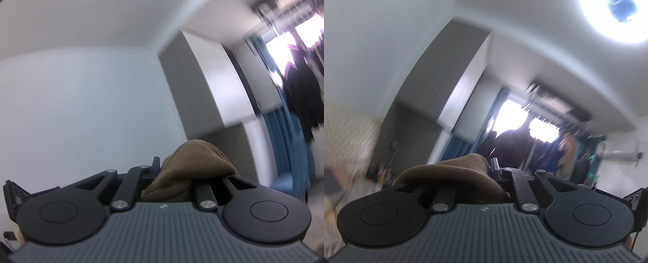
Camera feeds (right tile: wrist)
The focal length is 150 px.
For this image, is the camera closer to point x=535, y=24 or not, when compared with point x=595, y=128?
yes

I'm checking: the rack at x=556, y=98 further than 0.96 m from the camera?
yes

Along the viewing direction, how far away is point x=561, y=9, in m? Reply in plain English.
The camera is 1.09 m from point x=561, y=9.

what depth is point x=581, y=176 at
[m] Reply in plain English.
That's 1.73 m.

0.85 m: is point x=447, y=77 farther than that from the camera?
yes

How far is point x=397, y=160 from me, looking through this camera, in m? Reply in plain English.
Maybe 1.64 m.

